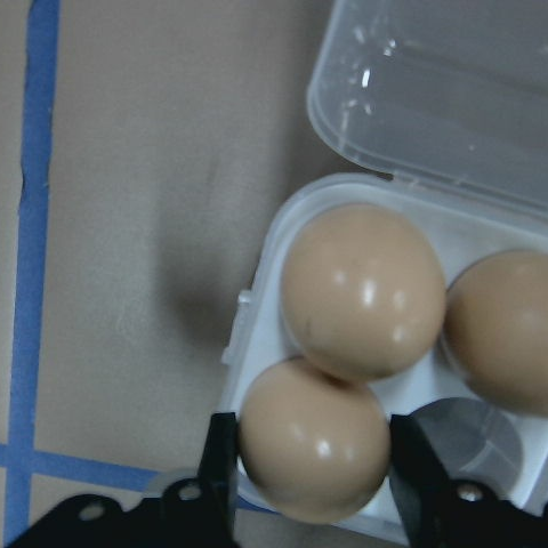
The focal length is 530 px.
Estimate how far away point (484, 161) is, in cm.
16.8
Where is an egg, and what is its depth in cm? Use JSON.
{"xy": [313, 453], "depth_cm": 12.7}
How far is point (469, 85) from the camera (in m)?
0.164
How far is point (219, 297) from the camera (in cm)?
18.5
